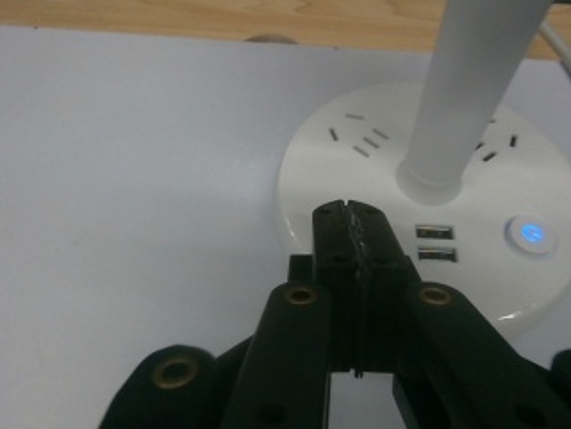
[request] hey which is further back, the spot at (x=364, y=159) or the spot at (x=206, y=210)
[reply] spot at (x=206, y=210)
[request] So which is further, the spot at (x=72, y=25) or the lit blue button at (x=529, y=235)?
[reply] spot at (x=72, y=25)
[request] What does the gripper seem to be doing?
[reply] It seems to be reaching toward the power button or sockets on the white base, with its jaws closed.
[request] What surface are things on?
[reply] A plain, pale tabletop.
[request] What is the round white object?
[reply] It is a base with power sockets, USB ports and an upright post, possibly a desk lamp.
